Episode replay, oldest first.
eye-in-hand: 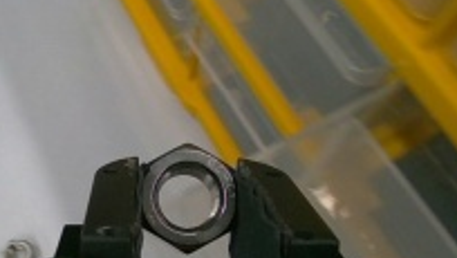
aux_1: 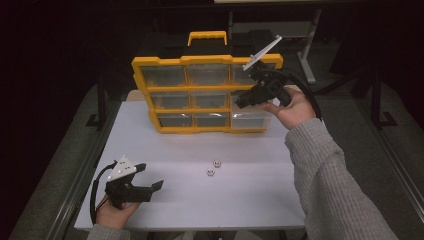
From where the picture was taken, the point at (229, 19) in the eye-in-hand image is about 10.9 in away.
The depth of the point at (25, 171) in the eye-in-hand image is 13.7 in.
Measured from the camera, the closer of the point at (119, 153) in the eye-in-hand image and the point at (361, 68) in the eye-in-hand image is the point at (361, 68) in the eye-in-hand image.
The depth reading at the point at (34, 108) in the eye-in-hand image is 14.6 in.
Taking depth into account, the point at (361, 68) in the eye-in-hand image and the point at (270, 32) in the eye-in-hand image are 2.8 in apart.
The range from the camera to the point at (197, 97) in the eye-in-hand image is 14.4 in.
